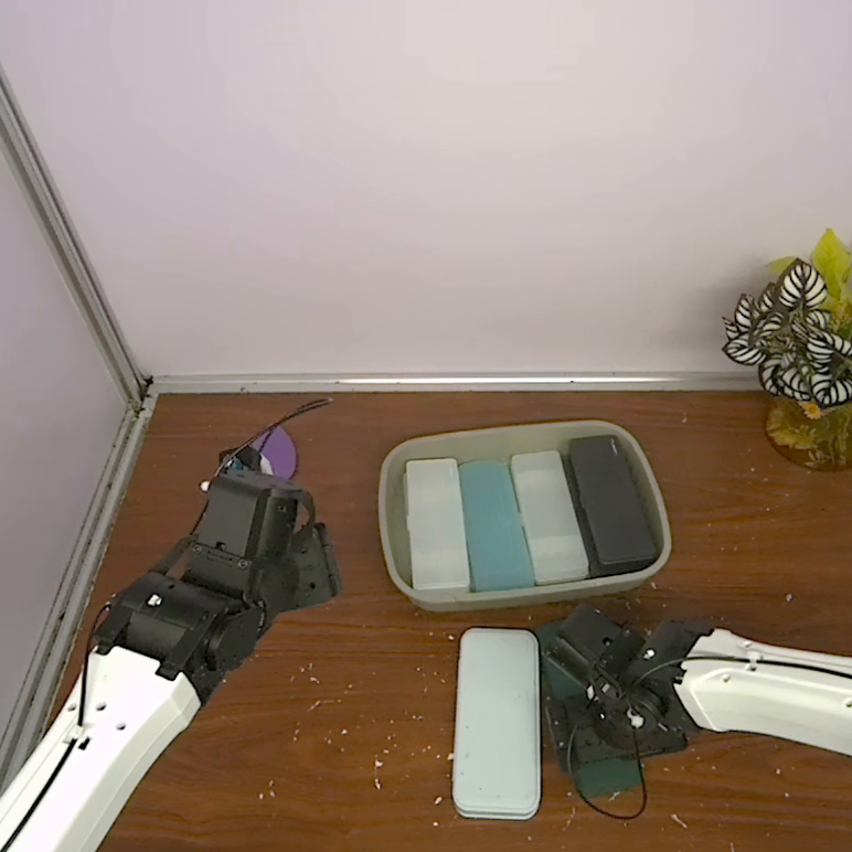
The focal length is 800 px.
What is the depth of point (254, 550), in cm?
57.6
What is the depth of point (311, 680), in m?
0.937
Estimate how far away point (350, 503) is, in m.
1.093
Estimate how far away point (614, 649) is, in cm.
69.9
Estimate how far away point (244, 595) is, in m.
0.561
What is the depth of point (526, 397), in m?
1.224
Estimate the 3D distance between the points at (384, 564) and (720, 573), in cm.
43.3
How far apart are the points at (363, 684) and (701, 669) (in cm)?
45.4
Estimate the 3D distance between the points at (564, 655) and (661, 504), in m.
0.354
